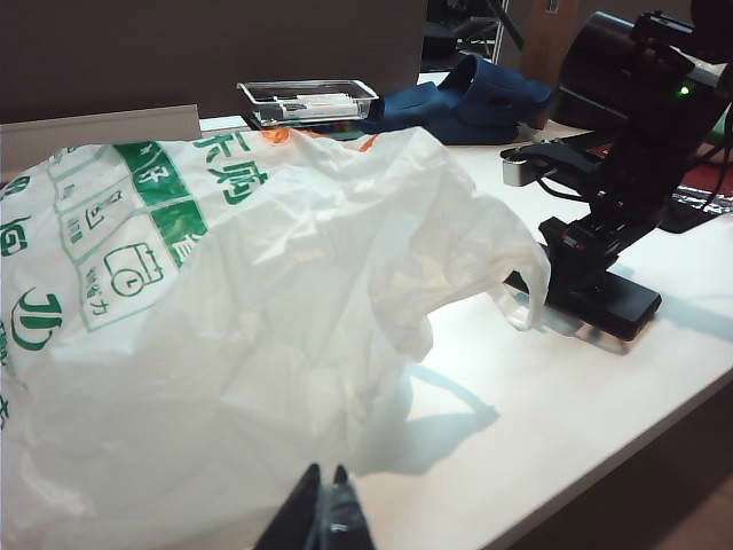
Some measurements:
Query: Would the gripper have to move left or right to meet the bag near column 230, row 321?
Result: Left.
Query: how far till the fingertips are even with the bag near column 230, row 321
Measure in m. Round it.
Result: About 0.12 m.
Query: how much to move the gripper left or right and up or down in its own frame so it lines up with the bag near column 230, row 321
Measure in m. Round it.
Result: 0.05 m to the left and 0.05 m down.
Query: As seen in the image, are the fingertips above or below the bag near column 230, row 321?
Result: Below.
